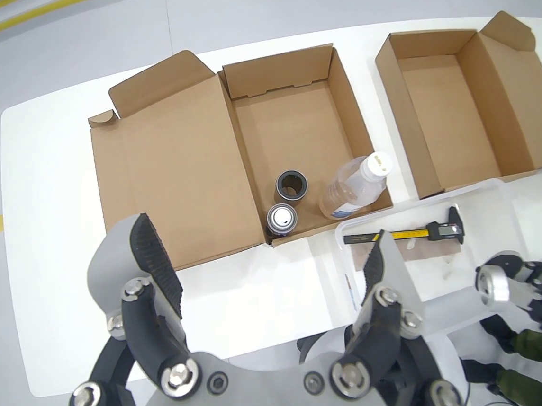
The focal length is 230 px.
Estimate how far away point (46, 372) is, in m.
0.38
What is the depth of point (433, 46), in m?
0.45
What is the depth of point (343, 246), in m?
0.34
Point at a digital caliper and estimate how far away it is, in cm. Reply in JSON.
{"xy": [413, 232], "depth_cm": 41.7}
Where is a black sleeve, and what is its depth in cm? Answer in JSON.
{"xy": [293, 186], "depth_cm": 38.8}
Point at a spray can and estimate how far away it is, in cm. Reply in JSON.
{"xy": [281, 217], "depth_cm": 32.0}
